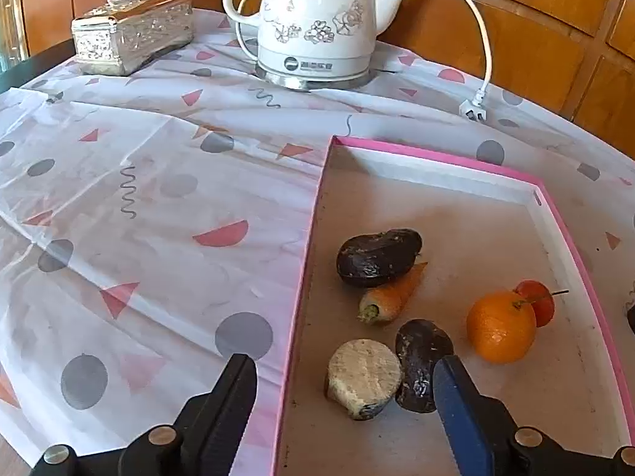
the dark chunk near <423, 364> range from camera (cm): 15.4
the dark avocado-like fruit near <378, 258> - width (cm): 3.0
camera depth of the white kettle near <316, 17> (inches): 13.9
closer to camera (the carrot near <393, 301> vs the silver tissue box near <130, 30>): carrot
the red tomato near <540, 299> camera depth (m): 0.206
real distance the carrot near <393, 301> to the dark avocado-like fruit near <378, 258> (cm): 2.4
